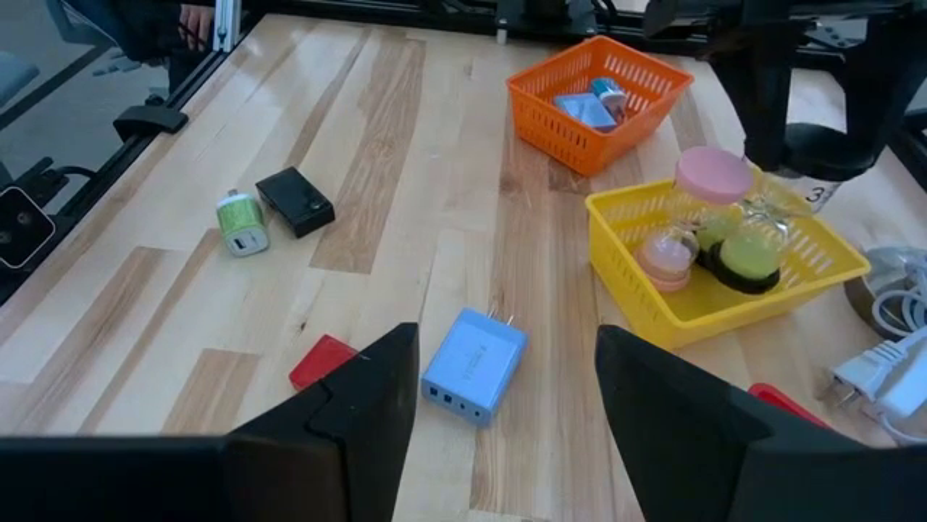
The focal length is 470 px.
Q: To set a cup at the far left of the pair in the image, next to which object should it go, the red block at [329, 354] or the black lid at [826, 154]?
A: The red block.
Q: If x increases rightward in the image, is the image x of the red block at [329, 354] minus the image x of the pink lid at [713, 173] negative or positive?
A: Negative.
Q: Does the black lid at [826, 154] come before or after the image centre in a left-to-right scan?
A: After.
